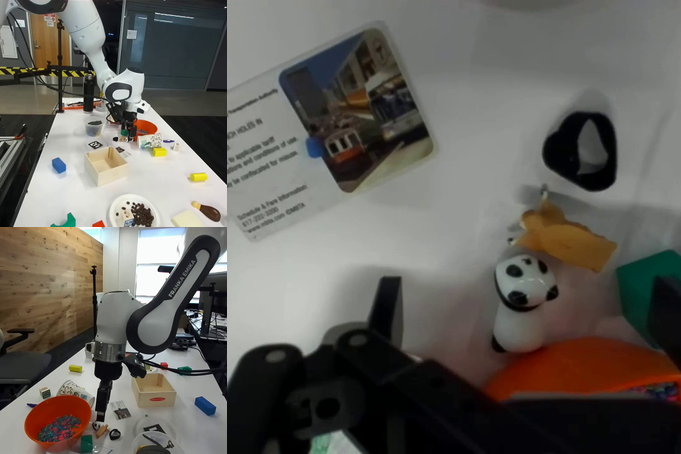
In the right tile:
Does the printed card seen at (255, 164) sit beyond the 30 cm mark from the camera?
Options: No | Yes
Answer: No
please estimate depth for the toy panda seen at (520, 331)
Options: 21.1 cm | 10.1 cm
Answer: 21.1 cm
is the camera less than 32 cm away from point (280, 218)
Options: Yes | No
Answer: Yes
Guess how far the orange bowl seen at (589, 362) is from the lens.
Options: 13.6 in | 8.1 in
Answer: 8.1 in
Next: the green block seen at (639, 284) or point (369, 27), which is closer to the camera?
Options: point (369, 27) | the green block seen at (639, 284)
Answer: point (369, 27)
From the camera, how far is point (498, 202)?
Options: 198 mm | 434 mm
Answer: 198 mm
